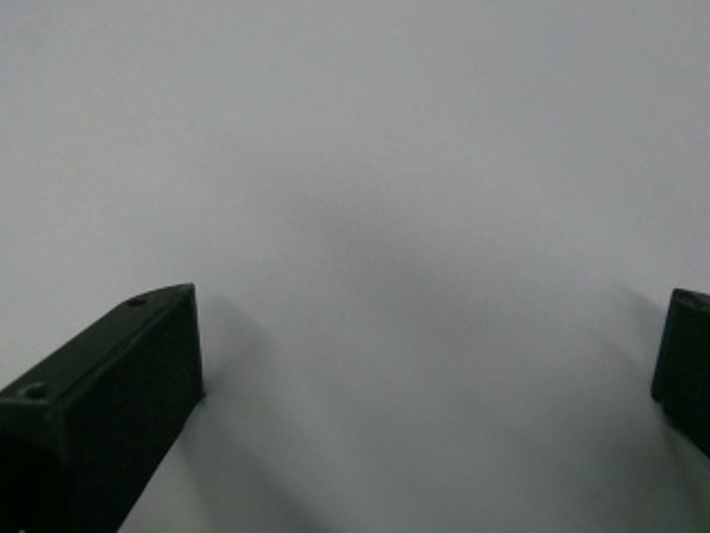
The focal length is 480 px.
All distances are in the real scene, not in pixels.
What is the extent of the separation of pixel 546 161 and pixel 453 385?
0.210 feet

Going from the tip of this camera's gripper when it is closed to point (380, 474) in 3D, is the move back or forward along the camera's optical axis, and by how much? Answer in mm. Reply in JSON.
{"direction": "back", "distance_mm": 19}

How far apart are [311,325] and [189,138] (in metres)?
0.062

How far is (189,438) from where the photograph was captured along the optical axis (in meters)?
0.097

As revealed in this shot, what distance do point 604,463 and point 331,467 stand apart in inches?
2.09

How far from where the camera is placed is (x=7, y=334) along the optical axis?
107mm

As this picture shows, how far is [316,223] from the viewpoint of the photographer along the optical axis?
0.117 metres

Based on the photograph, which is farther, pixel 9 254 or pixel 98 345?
pixel 9 254

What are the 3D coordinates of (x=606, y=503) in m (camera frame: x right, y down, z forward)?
(0.048, 0.045, 0.088)

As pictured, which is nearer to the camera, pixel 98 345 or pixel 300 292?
pixel 98 345

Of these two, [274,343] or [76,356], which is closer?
[76,356]

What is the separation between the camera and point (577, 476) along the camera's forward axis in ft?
0.296

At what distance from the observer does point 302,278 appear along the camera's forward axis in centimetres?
11.0

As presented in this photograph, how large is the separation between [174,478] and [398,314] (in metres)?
0.055

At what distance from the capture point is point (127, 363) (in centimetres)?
6.4

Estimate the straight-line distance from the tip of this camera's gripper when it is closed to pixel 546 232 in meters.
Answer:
0.035

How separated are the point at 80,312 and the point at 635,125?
5.73 inches

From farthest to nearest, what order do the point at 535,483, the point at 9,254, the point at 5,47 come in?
the point at 5,47, the point at 9,254, the point at 535,483

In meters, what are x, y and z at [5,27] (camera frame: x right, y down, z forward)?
(-0.105, -0.072, 0.149)

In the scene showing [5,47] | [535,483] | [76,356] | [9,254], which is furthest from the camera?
[5,47]

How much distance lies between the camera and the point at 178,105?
134 mm

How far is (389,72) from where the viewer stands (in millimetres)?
137

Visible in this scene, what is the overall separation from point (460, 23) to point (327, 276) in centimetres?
9.2

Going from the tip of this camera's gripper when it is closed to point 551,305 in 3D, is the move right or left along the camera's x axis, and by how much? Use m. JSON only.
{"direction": "right", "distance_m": 0.029}

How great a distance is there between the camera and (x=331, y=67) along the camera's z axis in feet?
0.454

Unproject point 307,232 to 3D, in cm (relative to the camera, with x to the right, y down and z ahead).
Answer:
(-1.1, -0.8, 11.6)

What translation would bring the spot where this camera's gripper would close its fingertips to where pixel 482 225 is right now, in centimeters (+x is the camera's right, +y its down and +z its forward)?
(1.6, -1.6, 0.3)
